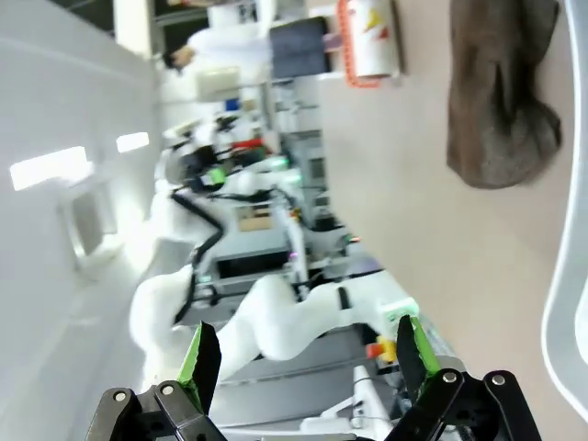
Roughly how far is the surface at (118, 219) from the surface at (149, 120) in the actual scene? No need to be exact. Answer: 219 centimeters
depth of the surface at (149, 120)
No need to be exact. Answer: 475 centimeters
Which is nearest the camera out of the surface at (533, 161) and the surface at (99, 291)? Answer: the surface at (533, 161)
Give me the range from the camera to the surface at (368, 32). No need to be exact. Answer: 35 centimeters
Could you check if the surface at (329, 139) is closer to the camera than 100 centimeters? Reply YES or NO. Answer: YES
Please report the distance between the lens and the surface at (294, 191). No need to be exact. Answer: 223 centimeters
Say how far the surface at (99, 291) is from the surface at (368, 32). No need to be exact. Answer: 299 centimeters
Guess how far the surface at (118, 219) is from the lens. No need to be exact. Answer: 329 centimeters
